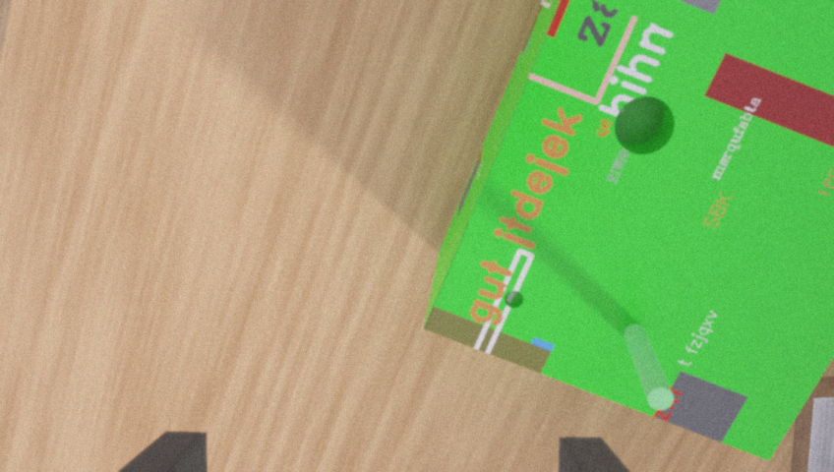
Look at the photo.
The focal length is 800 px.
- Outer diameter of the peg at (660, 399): 6 millimetres
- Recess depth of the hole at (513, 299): 3 millimetres
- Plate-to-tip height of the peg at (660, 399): 39 millimetres
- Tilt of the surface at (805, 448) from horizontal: 88°
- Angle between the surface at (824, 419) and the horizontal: 0°
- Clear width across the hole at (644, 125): 16 millimetres
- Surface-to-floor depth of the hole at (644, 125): 15 millimetres
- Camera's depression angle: 71°
